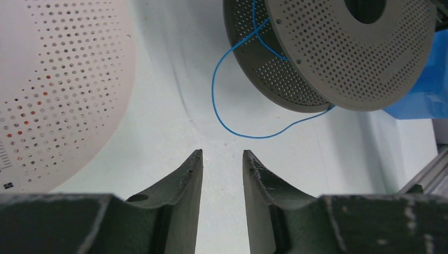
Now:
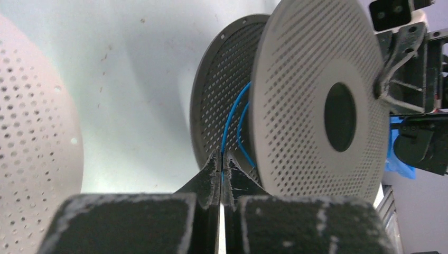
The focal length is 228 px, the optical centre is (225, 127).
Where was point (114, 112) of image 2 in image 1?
[157, 39]
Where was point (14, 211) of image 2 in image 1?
[91, 83]
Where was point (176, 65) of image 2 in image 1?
out of view
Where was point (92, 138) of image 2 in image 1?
[140, 59]
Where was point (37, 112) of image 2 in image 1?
[100, 12]
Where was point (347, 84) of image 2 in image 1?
out of view
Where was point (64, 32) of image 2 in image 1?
out of view
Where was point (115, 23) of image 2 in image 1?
out of view
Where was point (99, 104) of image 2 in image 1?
[144, 31]
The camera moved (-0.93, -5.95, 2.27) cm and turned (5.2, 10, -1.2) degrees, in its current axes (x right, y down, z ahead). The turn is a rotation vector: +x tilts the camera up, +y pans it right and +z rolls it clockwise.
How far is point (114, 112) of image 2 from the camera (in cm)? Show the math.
Match in image 1: (157, 39)
Lens distortion: small
With the camera's turn undone = (157, 39) rotated by (-5.2, -10, 1.2) degrees = (116, 55)
Disparity in y = 55 - 112 = -57 px
Pixels from centre = 55 - 127 = -72 px
Depth = (focal length · move down - pixels from centre · move ahead) / disparity = (228 · (-5.95) - (-72) · 2.27) / (-57) = (-1356.6 - (-163.44)) / (-57) = -1193.16 / (-57) = 20.9 cm
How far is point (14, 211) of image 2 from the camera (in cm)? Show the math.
Match in image 1: (91, 83)
Lens distortion: small
With the camera's turn undone = (91, 83) rotated by (-5.2, -10, 1.2) degrees = (34, 96)
Disparity in y = 96 - 211 = -115 px
Pixels from centre = 96 - 127 = -31 px
Depth = (focal length · move down - pixels from centre · move ahead) / disparity = (228 · (-5.95) - (-31) · 2.27) / (-115) = (-1356.6 - (-70.37)) / (-115) = -1286.23 / (-115) = 11.2 cm
